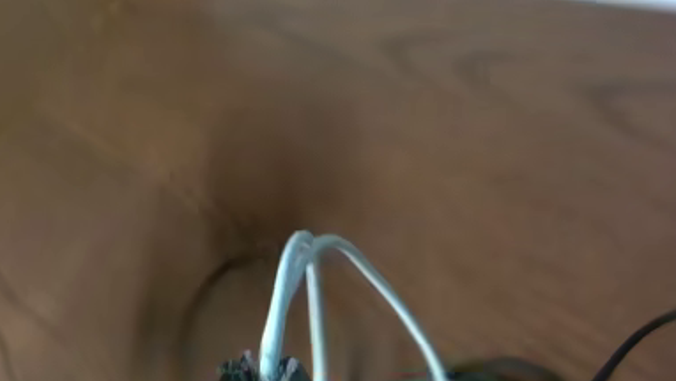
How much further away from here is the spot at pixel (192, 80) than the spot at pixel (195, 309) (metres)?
0.197 m.
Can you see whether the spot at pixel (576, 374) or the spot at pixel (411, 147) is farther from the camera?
The spot at pixel (411, 147).
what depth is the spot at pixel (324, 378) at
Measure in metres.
0.414 m.
